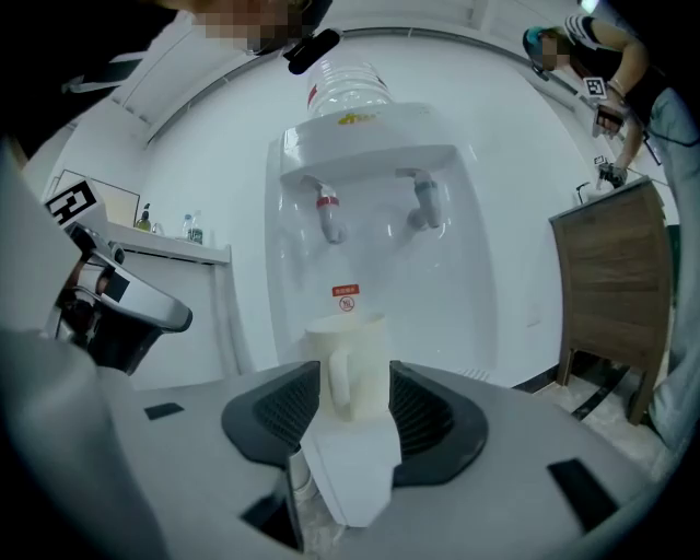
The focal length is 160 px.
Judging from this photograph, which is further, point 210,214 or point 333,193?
point 210,214

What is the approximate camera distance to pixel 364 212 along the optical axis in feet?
0.675

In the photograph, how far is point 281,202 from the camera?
199mm

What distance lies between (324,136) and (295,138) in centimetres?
4.5

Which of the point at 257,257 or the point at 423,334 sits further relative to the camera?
the point at 257,257

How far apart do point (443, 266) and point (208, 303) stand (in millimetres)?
748

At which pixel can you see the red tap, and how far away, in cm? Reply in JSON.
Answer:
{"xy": [325, 207], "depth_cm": 16.1}

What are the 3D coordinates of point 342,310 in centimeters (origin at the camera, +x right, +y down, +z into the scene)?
(-1.0, 4.1, 20.5)

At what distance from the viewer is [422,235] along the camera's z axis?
0.192m

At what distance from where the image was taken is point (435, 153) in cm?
16.9

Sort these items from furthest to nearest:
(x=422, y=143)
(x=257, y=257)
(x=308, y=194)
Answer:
(x=257, y=257), (x=308, y=194), (x=422, y=143)

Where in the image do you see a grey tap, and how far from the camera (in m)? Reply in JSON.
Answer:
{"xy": [424, 202], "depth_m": 0.150}

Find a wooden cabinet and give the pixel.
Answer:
(613, 283)

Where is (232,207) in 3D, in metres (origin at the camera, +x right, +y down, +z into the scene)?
(-0.525, -0.312, 0.606)

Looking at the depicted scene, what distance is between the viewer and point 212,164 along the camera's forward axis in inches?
26.56

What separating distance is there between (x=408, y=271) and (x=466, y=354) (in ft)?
0.432

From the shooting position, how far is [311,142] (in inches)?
7.29

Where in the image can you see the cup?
(352, 357)

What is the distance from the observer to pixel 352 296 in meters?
0.204

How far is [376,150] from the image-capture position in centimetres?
17.0

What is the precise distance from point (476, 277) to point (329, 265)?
185 millimetres
